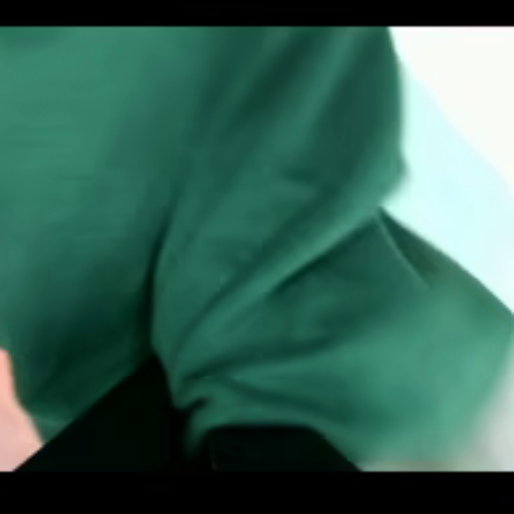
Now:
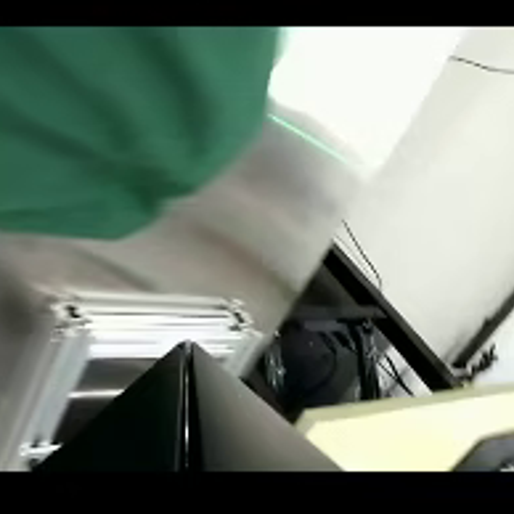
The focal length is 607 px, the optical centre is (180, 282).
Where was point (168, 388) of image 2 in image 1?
on the gripper
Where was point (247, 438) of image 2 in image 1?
on the gripper
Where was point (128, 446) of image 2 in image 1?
on the gripper
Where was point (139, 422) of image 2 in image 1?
on the gripper
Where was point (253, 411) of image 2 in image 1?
on the gripper
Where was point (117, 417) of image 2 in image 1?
on the gripper
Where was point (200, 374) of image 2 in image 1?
on the gripper
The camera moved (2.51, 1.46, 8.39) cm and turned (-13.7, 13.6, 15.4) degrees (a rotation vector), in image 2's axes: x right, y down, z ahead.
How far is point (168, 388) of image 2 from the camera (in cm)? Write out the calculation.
Same point in image 1: it moves with the camera, so can't triangulate
Depth ≈ 13.5 cm
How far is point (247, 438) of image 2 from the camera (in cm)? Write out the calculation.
Same point in image 1: it moves with the camera, so can't triangulate
Depth ≈ 11.2 cm
